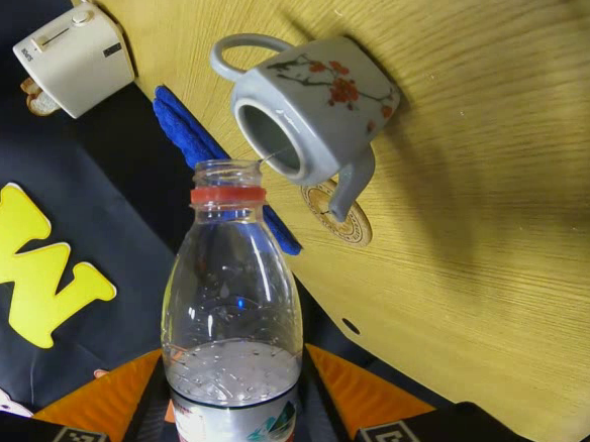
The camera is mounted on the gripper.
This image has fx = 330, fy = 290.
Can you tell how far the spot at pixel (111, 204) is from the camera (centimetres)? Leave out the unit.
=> 54.3
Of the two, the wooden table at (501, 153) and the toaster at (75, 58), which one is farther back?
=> toaster
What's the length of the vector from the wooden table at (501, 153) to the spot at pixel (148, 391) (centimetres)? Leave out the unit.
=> 17.3
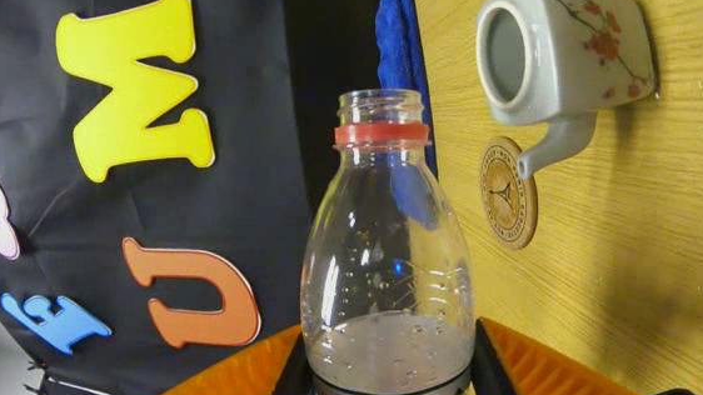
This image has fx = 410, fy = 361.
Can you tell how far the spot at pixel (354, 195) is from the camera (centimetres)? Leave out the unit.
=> 10.8
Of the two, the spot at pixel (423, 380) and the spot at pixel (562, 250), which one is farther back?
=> spot at pixel (562, 250)
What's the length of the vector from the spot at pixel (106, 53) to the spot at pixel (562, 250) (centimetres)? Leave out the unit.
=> 74.8
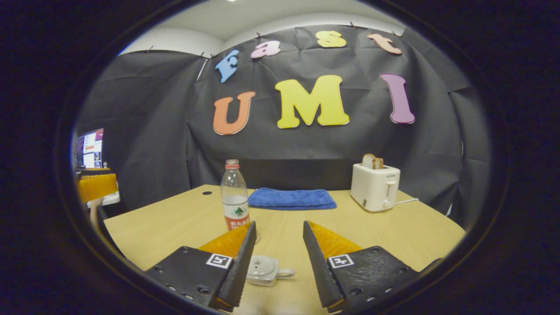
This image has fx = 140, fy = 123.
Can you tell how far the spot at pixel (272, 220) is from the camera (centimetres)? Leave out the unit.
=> 41.5
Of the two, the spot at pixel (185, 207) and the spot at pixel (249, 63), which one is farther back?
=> spot at pixel (249, 63)
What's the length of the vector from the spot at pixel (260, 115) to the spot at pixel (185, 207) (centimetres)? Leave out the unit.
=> 63.9
